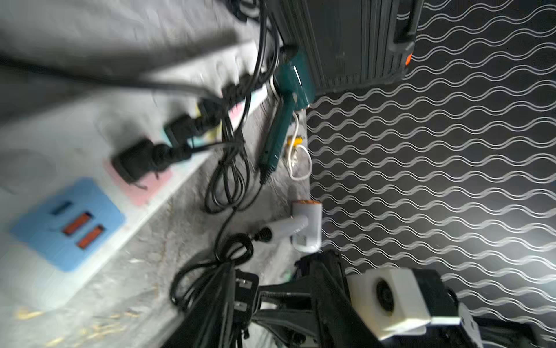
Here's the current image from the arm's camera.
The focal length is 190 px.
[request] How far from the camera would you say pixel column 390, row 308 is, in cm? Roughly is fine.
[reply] Maybe 16 cm.
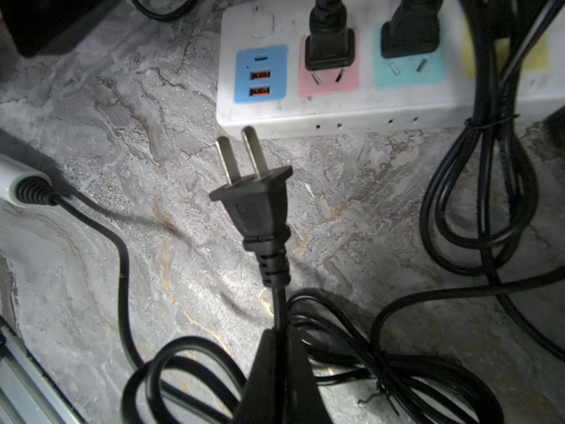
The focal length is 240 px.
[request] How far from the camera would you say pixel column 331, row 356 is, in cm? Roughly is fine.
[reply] Maybe 15 cm.
